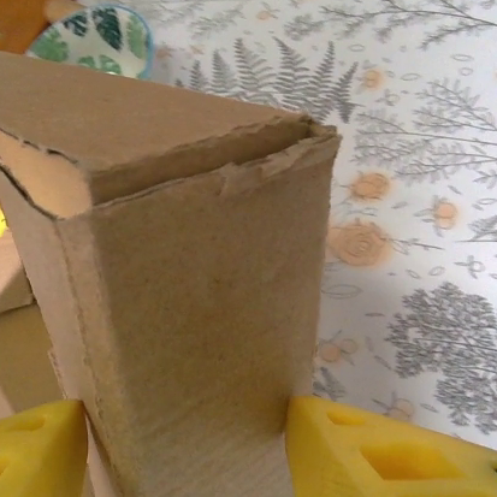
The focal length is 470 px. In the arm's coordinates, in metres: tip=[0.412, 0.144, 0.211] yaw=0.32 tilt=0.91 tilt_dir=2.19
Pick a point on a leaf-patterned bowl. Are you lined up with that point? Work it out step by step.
Leaf-patterned bowl: at (99, 37)
Where the gripper would land, going straight down: (186, 420)
Gap right in the image ≈ -0.122 m
Gap up in the image ≈ 0.302 m
Image right, in the arm's axes = (cos(yaw), sin(yaw)) = (cos(0.32), sin(0.32)) = (0.949, 0.315)
Image up, in the arm's axes = (-sin(yaw), cos(yaw)) = (-0.315, 0.949)
Move = gap right × image right + gap up × image up = -0.122 × (0.949, 0.315) + 0.302 × (-0.315, 0.949) = (-0.211, 0.248) m
New position = tip + move = (0.412, 0.144) + (-0.211, 0.248) = (0.201, 0.392) m
Length of the move = √((-0.211)² + 0.248²) = 0.326 m
Lined up (within 0.02 m)? 0.326 ≥ 0.02, so no
